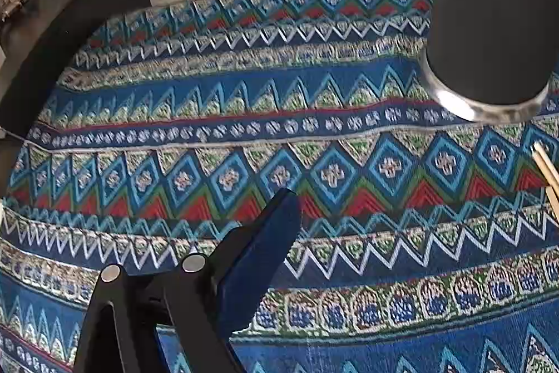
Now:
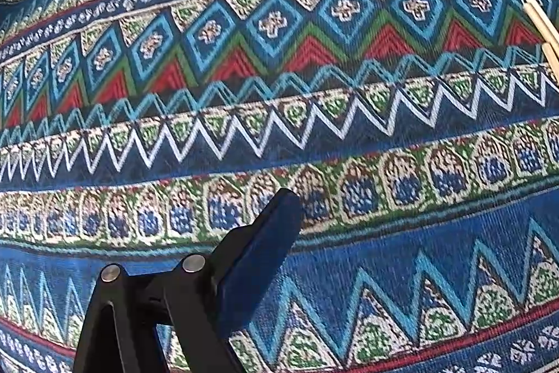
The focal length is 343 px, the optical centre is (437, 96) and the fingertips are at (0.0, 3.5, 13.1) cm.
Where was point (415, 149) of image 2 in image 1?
[443, 277]
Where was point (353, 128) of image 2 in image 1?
[398, 261]
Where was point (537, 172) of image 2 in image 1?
[535, 290]
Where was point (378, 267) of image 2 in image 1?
[414, 356]
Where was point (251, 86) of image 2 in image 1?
[319, 225]
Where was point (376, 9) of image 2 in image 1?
[414, 166]
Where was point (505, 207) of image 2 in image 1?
[509, 317]
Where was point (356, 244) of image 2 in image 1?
[399, 341]
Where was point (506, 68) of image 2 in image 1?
[515, 211]
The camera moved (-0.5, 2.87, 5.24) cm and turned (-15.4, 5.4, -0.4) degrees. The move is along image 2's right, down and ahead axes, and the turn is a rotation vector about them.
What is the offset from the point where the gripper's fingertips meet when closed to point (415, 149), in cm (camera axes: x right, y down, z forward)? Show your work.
In image 1: (443, 277)
Lens distortion: too large to triangulate
Depth by eye ≈ 13.4 cm
Right of the camera = (x − centre x) × depth ÷ focal length = (415 − 437) × 13.4 ÷ 343 = -0.9 cm
Down from the camera = (y − centre y) × depth ÷ focal length = (149 − 96) × 13.4 ÷ 343 = 2.1 cm
Offset = (right, down, depth) − fingertips = (-0.9, 2.1, 13.4) − (0.0, 3.5, 13.1) = (-0.9, -1.4, 0.3) cm
Would closing now pinch that exact spot? maybe
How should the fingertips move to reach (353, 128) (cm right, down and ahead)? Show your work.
In image 1: (398, 261)
Lens distortion: too large to triangulate
Depth by eye ≈ 13.4 cm
Right of the camera = (x − centre x) × depth ÷ focal length = (353 − 437) × 13.4 ÷ 343 = -3.3 cm
Down from the camera = (y − centre y) × depth ÷ focal length = (128 − 96) × 13.4 ÷ 343 = 1.3 cm
Offset = (right, down, depth) − fingertips = (-3.3, 1.3, 13.4) − (0.0, 3.5, 13.1) = (-3.3, -2.2, 0.3) cm
Would closing now pinch that exact spot? no
